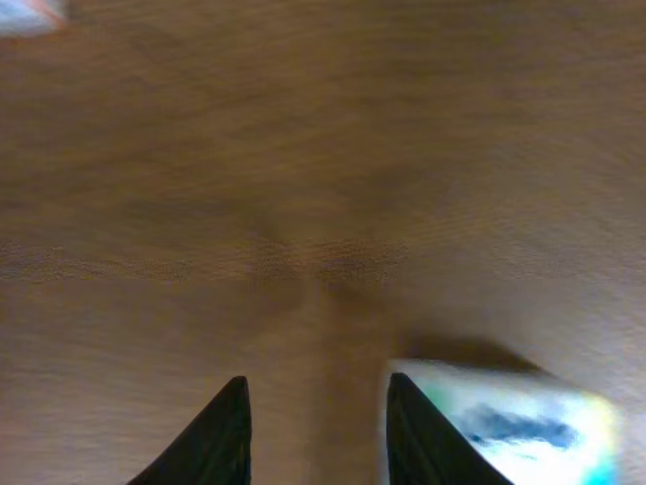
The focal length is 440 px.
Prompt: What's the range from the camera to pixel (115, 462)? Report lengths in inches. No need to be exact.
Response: 5in

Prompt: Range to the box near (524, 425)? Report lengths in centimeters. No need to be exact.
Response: 13cm

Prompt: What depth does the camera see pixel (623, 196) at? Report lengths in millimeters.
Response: 134mm

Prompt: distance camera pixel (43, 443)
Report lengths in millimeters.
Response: 125mm

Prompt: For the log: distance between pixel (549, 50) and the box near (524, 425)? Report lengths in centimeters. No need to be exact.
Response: 11cm

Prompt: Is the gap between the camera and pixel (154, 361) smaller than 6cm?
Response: no

